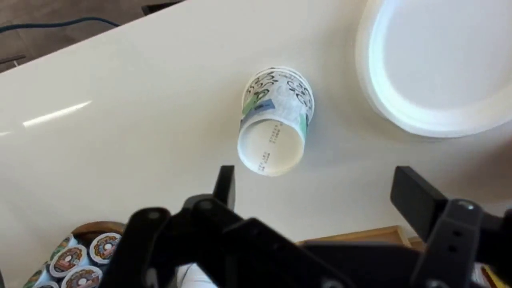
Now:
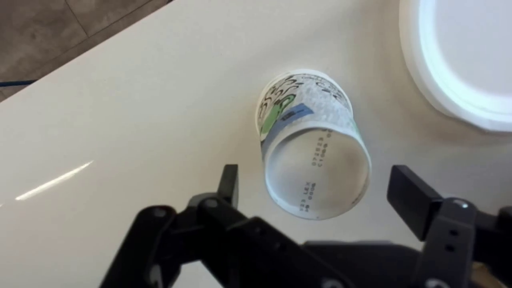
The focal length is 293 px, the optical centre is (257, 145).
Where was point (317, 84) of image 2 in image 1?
[287, 82]
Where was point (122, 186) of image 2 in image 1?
[135, 133]
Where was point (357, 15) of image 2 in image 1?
[329, 33]
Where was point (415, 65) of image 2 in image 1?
[364, 78]
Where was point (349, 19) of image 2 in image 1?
[323, 35]
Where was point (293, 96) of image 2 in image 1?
[267, 91]
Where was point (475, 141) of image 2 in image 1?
[402, 139]
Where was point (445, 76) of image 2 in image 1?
[385, 89]
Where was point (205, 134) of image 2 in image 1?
[204, 103]
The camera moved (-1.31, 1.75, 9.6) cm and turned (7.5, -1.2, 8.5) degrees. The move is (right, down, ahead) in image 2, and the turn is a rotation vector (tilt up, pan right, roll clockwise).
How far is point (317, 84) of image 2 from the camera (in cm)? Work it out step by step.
In image 1: (287, 82)
Lens distortion: small
With the camera's turn undone = (287, 82) rotated by (-7.5, 1.2, -8.5) degrees = (286, 117)
Disparity in y = 117 - 84 = 33 px
Pixels from centre = 117 - 145 = -28 px
Depth = (focal length × move down - pixels from centre × move ahead) / disparity = (293 × 1.75 - (-28) × 9.6) / 33 = (512.75 - (-268.8)) / 33 = 781.55 / 33 = 23.7 cm
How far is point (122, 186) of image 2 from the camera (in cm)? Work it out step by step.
In image 1: (135, 133)
Lens distortion: small
With the camera's turn undone = (135, 133) rotated by (-7.5, 1.2, -8.5) degrees = (144, 189)
Disparity in x = 144 - 122 = 22 px
Pixels from centre = 144 - 257 = -113 px
Depth = (focal length × move right - pixels from centre × move ahead) / disparity = (293 × (-1.31) - (-113) × 9.6) / 22 = (-383.83 - (-1084.8)) / 22 = 700.97 / 22 = 31.9 cm
